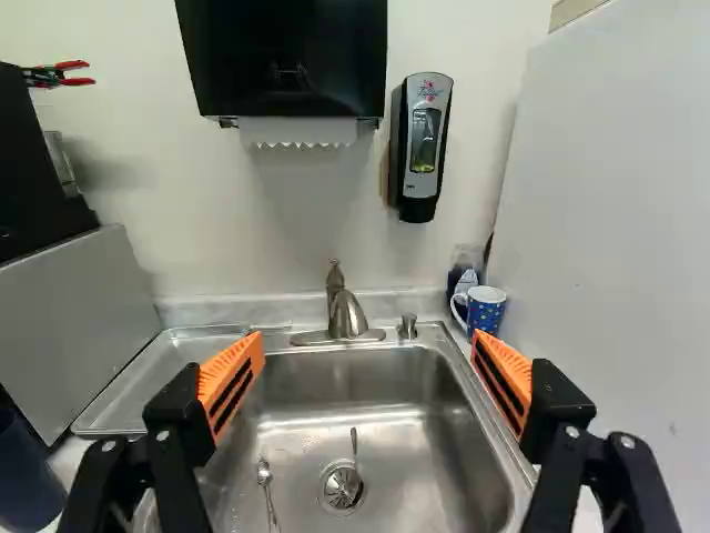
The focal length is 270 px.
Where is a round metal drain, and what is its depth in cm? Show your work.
Position in the image: (341, 494)
Opposite edges: (319, 499), (360, 478)
Size in the image = √((360 - 319)² + (499 - 478)²) = 46 px
Real size ≈ 9.9 cm
Depth = focal length × real size / size in the image = 270 × 9.9 / 46 = 58.1 cm
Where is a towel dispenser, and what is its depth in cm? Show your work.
Position in the image: (264, 58)
Opposite edges: (188, 63), (385, 63)
Size in the image = 385 - 188 = 197 px
Real size ≈ 28.9 cm
Depth = focal length × real size / size in the image = 270 × 28.9 / 197 = 39.6 cm
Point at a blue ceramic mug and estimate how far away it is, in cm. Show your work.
Position in the image: (484, 300)
Opposite edges: (453, 317), (504, 306)
Size in the image = √((504 - 453)² + (317 - 306)²) = 52 px
Real size ≈ 13.2 cm
Depth = focal length × real size / size in the image = 270 × 13.2 / 52 = 68.5 cm
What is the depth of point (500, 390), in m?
0.143
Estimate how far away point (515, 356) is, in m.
0.147
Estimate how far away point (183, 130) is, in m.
0.590
